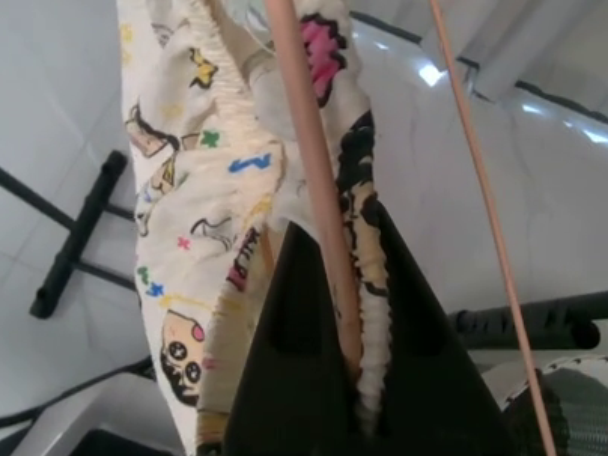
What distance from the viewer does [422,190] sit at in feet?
3.87

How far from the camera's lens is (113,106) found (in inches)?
45.55

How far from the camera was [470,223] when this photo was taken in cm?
117.4

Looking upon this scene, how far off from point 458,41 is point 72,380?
1.16m

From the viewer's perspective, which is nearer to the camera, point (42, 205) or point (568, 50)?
point (42, 205)

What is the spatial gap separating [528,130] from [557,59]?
18.2 cm

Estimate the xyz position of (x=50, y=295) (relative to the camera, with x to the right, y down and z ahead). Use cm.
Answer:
(-54.4, 14.5, 102.5)

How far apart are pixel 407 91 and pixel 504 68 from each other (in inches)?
9.14

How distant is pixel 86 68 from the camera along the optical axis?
46.09 inches

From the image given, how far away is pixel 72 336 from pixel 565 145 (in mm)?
1262

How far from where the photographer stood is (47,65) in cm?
116.2

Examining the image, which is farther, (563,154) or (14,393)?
(563,154)

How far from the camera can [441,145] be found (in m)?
1.21

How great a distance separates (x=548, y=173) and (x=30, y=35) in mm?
1342

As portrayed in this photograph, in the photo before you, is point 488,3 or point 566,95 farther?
point 566,95

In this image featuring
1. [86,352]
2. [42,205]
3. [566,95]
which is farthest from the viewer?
[566,95]

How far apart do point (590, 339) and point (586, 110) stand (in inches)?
41.57

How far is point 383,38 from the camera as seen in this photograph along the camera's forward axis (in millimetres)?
1248

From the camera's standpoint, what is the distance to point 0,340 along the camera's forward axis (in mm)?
1020

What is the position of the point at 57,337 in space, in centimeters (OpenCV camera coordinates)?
(-53.1, 23.6, 103.4)

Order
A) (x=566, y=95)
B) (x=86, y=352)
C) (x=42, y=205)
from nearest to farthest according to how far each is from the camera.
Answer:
1. (x=42, y=205)
2. (x=86, y=352)
3. (x=566, y=95)

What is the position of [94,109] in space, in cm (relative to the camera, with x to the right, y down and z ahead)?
(-50.9, -28.9, 115.2)

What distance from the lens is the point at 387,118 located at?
3.978 ft
